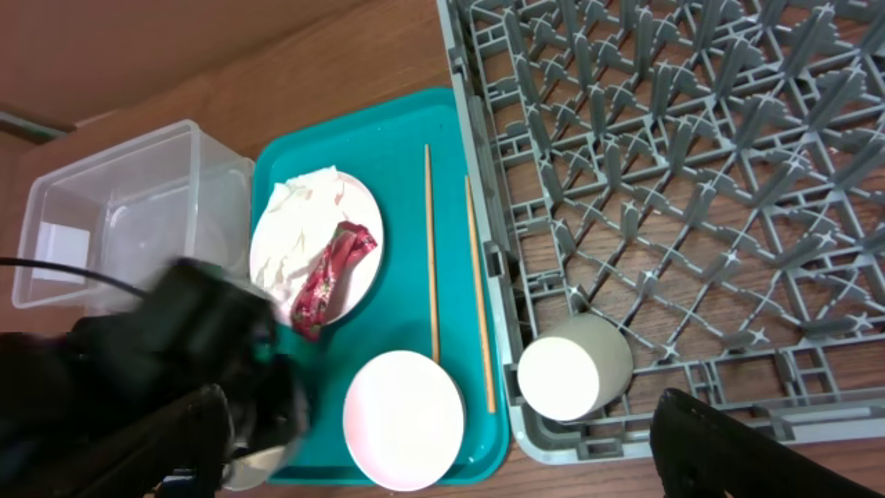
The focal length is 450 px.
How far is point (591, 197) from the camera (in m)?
0.428
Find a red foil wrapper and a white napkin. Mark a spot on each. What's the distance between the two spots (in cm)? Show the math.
Red foil wrapper: at (328, 274), depth ≈ 47.4 cm
White napkin: at (299, 208), depth ≈ 54.2 cm
Difference in the image plane ≈ 9.2 cm
Depth difference = 54.2 - 47.4 = 6.8 cm
Total distance = √(difference in the image plane² + depth difference²) = √(9.2² + 6.8²) = 11.4 cm
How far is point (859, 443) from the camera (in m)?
0.321
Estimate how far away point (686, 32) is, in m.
0.429
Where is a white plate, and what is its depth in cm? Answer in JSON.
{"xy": [362, 263], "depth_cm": 50.0}
